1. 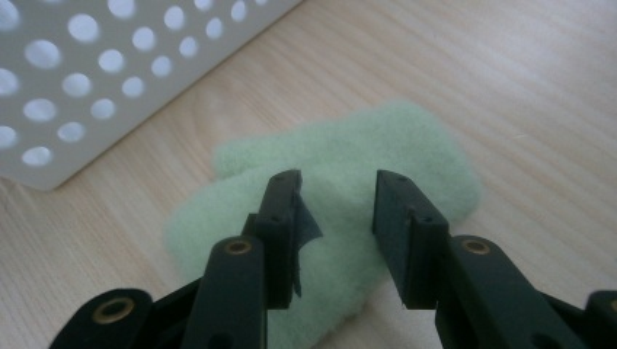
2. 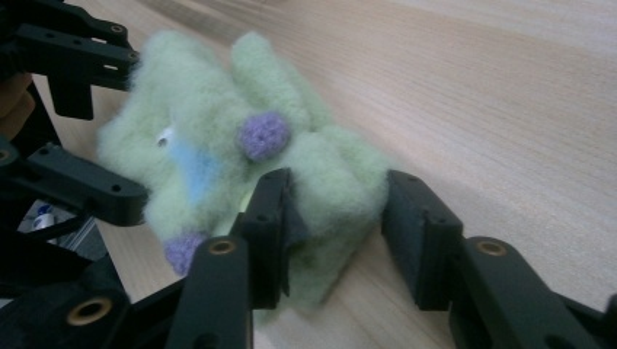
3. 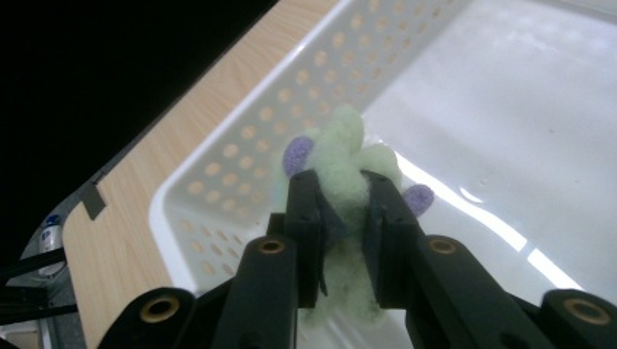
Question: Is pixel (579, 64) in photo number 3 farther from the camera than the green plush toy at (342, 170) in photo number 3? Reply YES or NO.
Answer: YES

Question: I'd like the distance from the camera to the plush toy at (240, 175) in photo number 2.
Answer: It's roughly 0.102 metres from the lens.

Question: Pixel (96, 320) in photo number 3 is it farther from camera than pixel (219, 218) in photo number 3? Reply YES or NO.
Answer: YES

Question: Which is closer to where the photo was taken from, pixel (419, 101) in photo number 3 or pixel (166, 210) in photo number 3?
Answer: That would be pixel (166, 210) in photo number 3.

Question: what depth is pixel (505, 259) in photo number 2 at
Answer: The depth is 0.061 metres.

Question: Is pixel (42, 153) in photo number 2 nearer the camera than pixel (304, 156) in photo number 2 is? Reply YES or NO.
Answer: NO

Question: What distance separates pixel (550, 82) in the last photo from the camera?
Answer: Close to 0.195 metres.

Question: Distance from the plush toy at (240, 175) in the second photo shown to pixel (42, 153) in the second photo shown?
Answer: roughly 0.075 metres

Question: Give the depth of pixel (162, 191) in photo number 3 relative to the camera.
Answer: About 0.176 metres.

